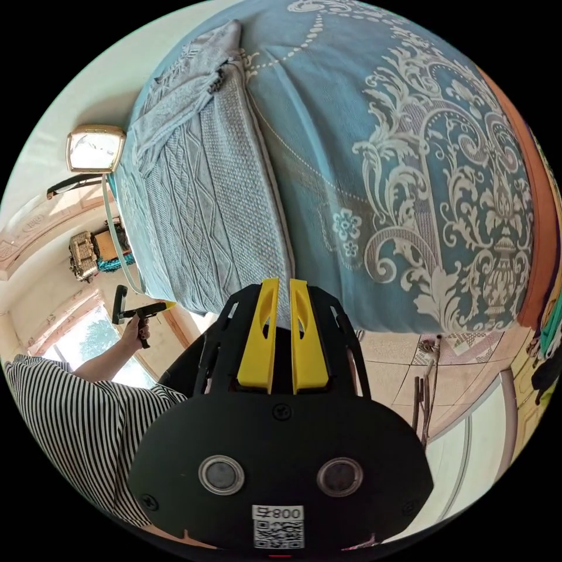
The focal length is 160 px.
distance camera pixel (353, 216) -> 20.3 centimeters
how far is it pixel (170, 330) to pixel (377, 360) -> 436.9 centimeters
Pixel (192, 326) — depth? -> 316.0 centimeters
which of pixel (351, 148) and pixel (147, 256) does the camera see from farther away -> pixel (147, 256)
